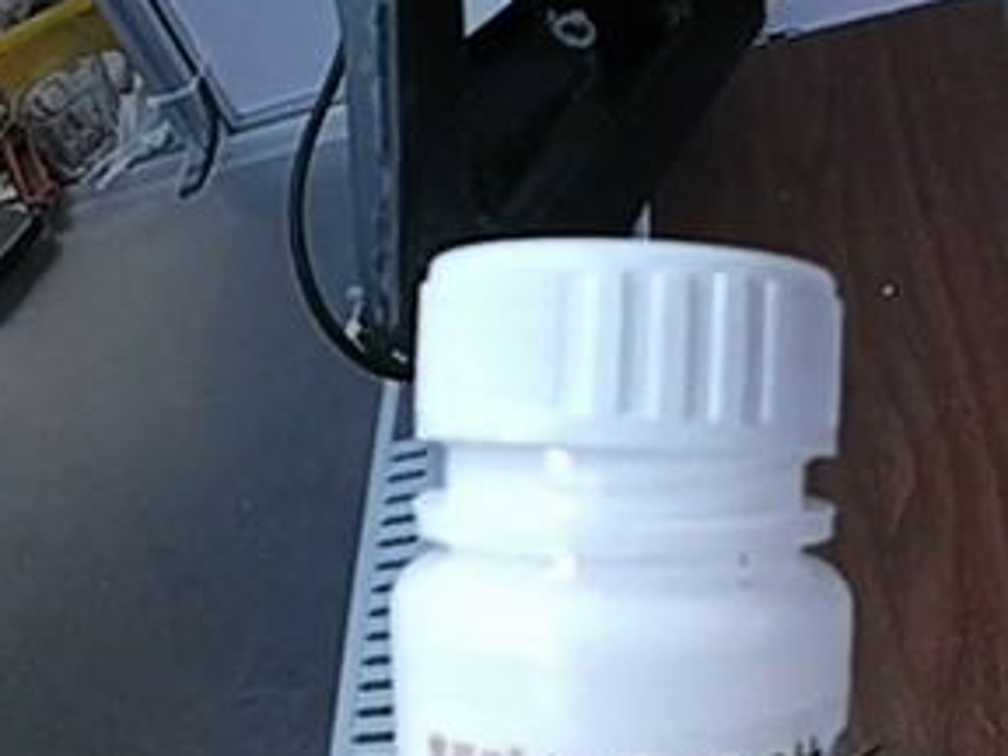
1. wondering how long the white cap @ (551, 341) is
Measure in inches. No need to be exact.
1 in.
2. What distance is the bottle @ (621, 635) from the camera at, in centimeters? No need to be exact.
6 cm.
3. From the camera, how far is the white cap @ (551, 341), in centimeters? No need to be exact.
7 cm.
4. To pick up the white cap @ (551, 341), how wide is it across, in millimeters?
12 mm.
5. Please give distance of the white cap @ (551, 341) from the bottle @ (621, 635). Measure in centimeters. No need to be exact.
2 cm.
